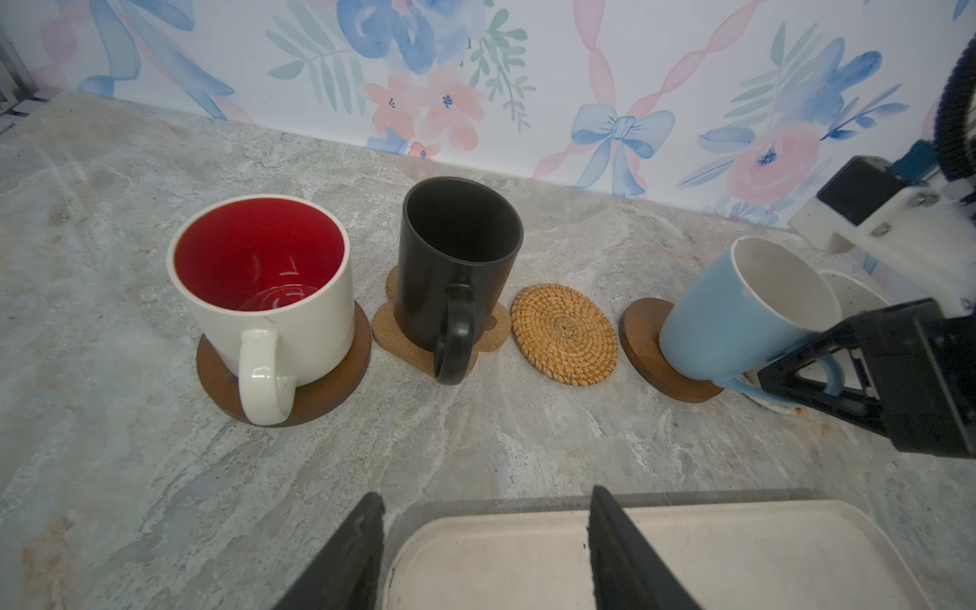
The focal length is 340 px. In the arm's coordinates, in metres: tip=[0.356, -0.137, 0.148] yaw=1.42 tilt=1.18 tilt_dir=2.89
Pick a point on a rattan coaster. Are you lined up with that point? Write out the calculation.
Rattan coaster: at (565, 334)
Going straight down, the gripper lands at: (422, 570)
Offset right in the image ≈ 0.116 m
Offset up in the image ≈ 0.169 m
Image right, in the arm's axes = (cos(yaw), sin(yaw)) = (cos(1.42), sin(1.42)) = (0.150, 0.989)
Image up, in the arm's axes = (-sin(yaw), cos(yaw)) = (-0.989, 0.150)
Move = offset right × image right + offset up × image up = 0.116 × (0.150, 0.989) + 0.169 × (-0.989, 0.150) = (-0.150, 0.140) m
Target = tip + move = (0.356, -0.137) + (-0.150, 0.140) = (0.206, 0.003) m
Length of the move = √((-0.150)² + 0.140²) = 0.205 m
Lined up (within 0.02 m)? 0.205 ≥ 0.02, so no
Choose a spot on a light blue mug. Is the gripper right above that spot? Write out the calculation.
Light blue mug: at (707, 326)
Going straight down, the gripper lands at: (422, 570)
Offset right in the image ≈ 0.205 m
Offset up in the image ≈ 0.143 m
Image right, in the arm's axes = (cos(yaw), sin(yaw)) = (cos(1.42), sin(1.42)) = (0.150, 0.989)
Image up, in the arm's axes = (-sin(yaw), cos(yaw)) = (-0.989, 0.150)
Move = offset right × image right + offset up × image up = 0.205 × (0.150, 0.989) + 0.143 × (-0.989, 0.150) = (-0.111, 0.224) m
Target = tip + move = (0.356, -0.137) + (-0.111, 0.224) = (0.245, 0.087) m
Length of the move = √((-0.111)² + 0.224²) = 0.250 m
Lined up (within 0.02 m)? 0.250 ≥ 0.02, so no
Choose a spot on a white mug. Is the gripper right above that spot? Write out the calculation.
White mug: at (316, 316)
Going straight down, the gripper lands at: (422, 570)
Offset right in the image ≈ -0.074 m
Offset up in the image ≈ 0.094 m
Image right, in the arm's axes = (cos(yaw), sin(yaw)) = (cos(1.42), sin(1.42)) = (0.150, 0.989)
Image up, in the arm's axes = (-sin(yaw), cos(yaw)) = (-0.989, 0.150)
Move = offset right × image right + offset up × image up = -0.074 × (0.150, 0.989) + 0.094 × (-0.989, 0.150) = (-0.104, -0.059) m
Target = tip + move = (0.356, -0.137) + (-0.104, -0.059) = (0.252, -0.196) m
Length of the move = √((-0.104)² + (-0.059)²) = 0.120 m
Lined up (within 0.02 m)? 0.120 ≥ 0.02, so no
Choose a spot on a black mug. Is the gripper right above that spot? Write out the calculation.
Black mug: at (423, 285)
Going straight down, the gripper lands at: (422, 570)
Offset right in the image ≈ -0.020 m
Offset up in the image ≈ 0.133 m
Image right, in the arm's axes = (cos(yaw), sin(yaw)) = (cos(1.42), sin(1.42)) = (0.150, 0.989)
Image up, in the arm's axes = (-sin(yaw), cos(yaw)) = (-0.989, 0.150)
Move = offset right × image right + offset up × image up = -0.020 × (0.150, 0.989) + 0.133 × (-0.989, 0.150) = (-0.135, 0.000) m
Target = tip + move = (0.356, -0.137) + (-0.135, 0.000) = (0.221, -0.137) m
Length of the move = √((-0.135)² + 0.000²) = 0.135 m
Lined up (within 0.02 m)? 0.135 ≥ 0.02, so no
